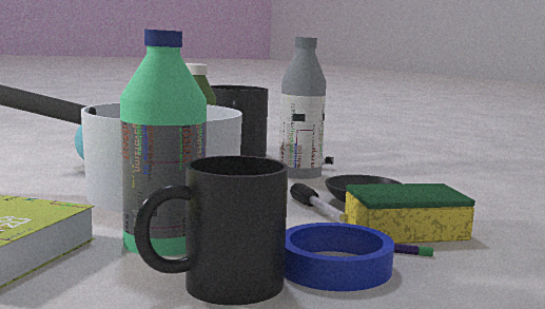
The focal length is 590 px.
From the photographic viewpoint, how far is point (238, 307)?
0.407m

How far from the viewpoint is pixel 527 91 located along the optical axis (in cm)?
270.3

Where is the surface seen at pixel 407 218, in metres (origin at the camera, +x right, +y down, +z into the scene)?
(0.124, 0.059, 0.536)

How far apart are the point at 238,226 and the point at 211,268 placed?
0.036 meters

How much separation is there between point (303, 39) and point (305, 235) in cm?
33.9

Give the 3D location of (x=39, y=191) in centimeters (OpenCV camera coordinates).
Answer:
(-25.6, 4.1, 68.9)

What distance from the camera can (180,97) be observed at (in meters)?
0.482

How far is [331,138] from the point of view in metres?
1.121

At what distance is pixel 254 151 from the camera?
0.897 meters

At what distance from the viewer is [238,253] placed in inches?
15.85

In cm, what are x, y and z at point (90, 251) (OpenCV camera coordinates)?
(-14.9, 8.0, 50.7)

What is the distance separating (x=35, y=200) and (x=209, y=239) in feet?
0.699

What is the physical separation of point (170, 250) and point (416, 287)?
0.203 m

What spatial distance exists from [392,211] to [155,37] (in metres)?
0.252

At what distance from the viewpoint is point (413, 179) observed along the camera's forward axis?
802 millimetres

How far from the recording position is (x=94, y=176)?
0.630 metres

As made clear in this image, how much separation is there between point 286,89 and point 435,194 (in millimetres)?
282

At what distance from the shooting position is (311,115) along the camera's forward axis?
2.529ft
